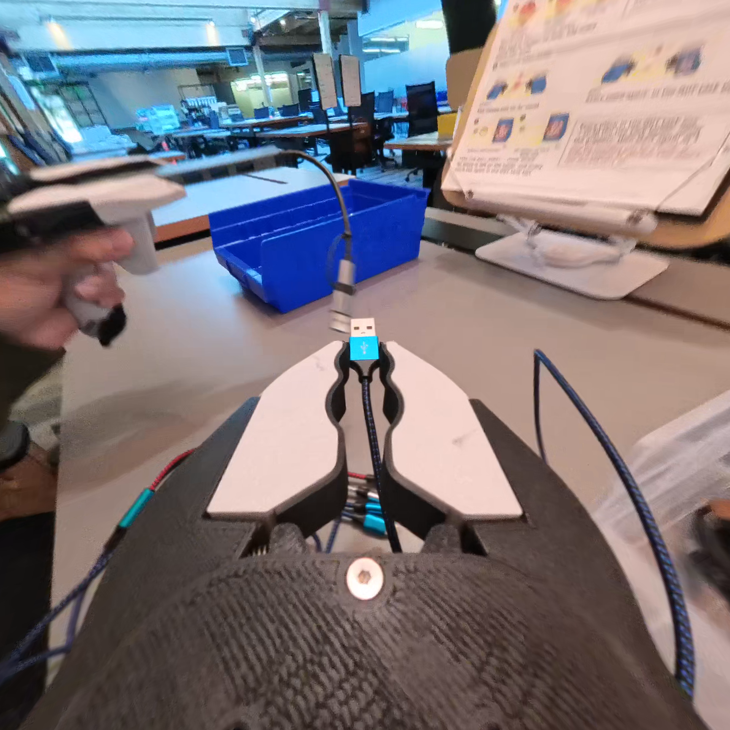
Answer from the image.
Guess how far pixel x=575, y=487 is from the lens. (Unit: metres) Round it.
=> Around 0.21 m.
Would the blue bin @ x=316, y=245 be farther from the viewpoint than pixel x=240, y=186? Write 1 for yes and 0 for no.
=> 0
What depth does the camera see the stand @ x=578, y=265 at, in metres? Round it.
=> It's 0.45 m away.
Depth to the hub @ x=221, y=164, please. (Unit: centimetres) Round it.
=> Estimated at 129 cm.
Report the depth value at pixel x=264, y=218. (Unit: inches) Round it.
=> It's roughly 21 in from the lens.
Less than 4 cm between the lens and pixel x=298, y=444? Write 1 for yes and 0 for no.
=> 0
